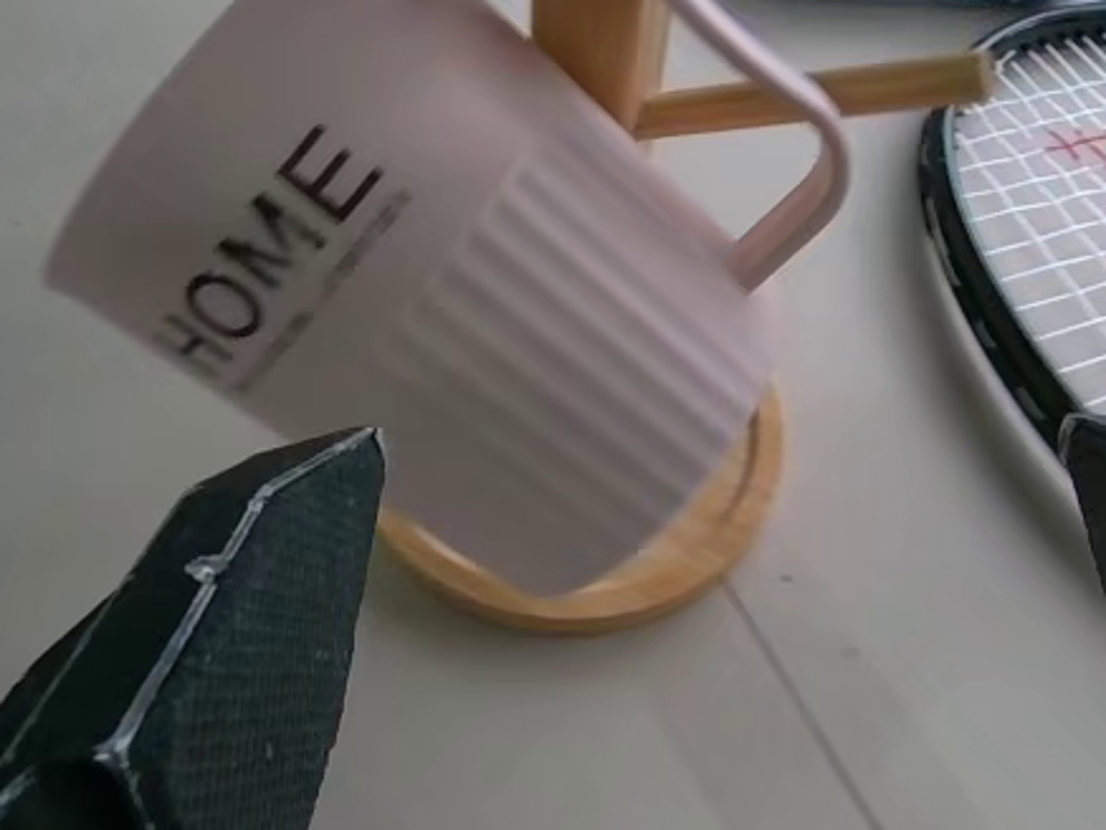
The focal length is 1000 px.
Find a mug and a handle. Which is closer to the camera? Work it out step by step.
Mug: pixel (370, 213), depth ≈ 14.3 cm
Handle: pixel (798, 218), depth ≈ 17.3 cm
Comparison: 14.3 < 17.3
Closer to the camera: mug
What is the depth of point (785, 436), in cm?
27.5
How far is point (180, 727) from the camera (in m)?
0.061
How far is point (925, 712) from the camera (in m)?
0.236
